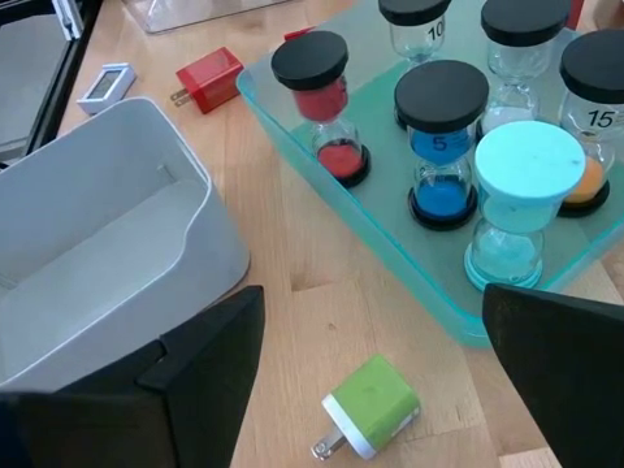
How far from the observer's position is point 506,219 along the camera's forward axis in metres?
0.185

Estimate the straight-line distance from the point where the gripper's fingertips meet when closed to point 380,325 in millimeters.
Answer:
151

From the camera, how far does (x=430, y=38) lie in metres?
0.266

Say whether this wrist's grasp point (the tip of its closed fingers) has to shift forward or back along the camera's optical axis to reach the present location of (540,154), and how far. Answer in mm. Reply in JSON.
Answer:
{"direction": "forward", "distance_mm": 64}

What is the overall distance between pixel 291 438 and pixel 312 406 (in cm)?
2.0

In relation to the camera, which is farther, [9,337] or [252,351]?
[9,337]

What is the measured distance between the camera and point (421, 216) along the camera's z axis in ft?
0.913

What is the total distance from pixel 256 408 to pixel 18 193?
0.224 metres

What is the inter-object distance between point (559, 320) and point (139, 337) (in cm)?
24.6

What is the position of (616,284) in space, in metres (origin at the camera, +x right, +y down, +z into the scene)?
(0.175, 0.029, 0.229)

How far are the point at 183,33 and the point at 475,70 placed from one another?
0.411 metres

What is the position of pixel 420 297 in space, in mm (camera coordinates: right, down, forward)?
(63, 37, 242)

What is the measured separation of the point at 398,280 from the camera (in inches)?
10.46

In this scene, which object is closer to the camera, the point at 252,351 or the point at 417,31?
the point at 252,351

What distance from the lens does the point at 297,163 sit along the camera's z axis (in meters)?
0.316

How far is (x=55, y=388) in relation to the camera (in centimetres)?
25.0

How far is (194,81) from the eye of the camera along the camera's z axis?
0.399m

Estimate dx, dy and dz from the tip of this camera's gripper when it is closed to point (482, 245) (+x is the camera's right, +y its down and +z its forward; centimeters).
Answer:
(7.6, -1.2, 11.8)

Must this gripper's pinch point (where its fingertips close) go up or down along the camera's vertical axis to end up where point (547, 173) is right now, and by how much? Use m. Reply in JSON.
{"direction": "up", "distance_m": 0.043}

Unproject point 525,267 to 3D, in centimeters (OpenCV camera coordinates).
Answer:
(11.6, 1.8, 22.1)

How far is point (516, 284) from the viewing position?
9.02 inches

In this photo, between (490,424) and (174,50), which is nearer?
(490,424)

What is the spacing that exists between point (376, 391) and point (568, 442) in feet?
0.444

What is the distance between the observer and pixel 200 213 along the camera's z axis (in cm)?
23.0

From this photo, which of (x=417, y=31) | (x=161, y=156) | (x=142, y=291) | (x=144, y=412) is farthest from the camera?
(x=161, y=156)

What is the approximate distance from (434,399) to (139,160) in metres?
0.274

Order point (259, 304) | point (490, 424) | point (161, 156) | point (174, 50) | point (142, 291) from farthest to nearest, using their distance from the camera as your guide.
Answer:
point (174, 50)
point (161, 156)
point (142, 291)
point (490, 424)
point (259, 304)
